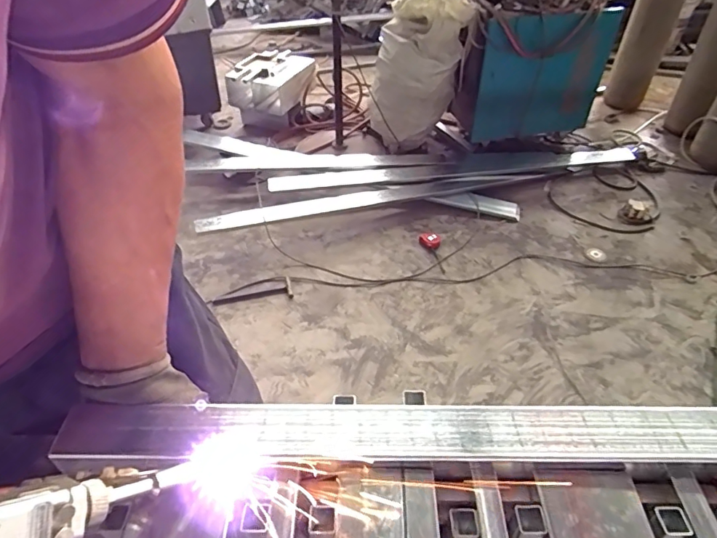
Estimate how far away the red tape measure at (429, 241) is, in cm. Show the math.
Endpoints: (418, 242), (441, 242)
Physical span ≈ 8.9 cm
Apparent span = 441 − 418 = 23 px
Focal length ≈ 480 px
Depth = focal length × physical span ÷ apparent span = 480 × 8.9 ÷ 23 = 185.7 cm
